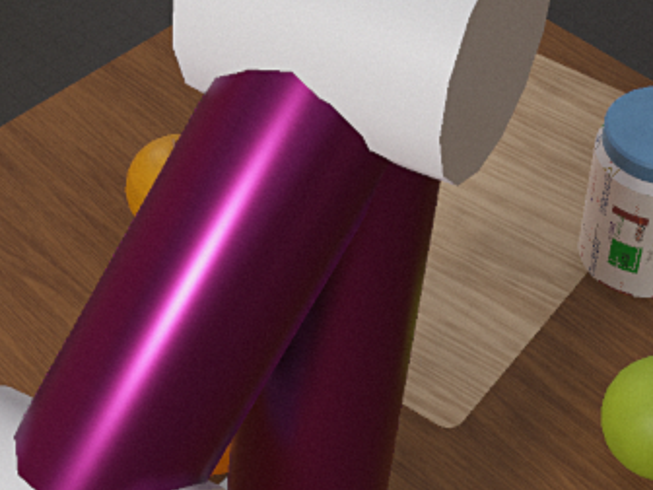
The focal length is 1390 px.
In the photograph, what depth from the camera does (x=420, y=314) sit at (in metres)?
0.89

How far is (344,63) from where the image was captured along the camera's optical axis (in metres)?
0.44

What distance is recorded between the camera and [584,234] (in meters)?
0.90

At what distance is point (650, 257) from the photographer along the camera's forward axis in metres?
0.86

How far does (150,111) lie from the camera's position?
1026mm

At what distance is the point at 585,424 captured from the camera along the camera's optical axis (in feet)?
2.73

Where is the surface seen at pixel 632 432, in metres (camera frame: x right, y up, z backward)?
(0.169, -0.104, -0.767)

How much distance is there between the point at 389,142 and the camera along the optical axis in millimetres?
452

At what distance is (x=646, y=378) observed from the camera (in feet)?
2.54

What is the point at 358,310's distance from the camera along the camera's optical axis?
0.51 m
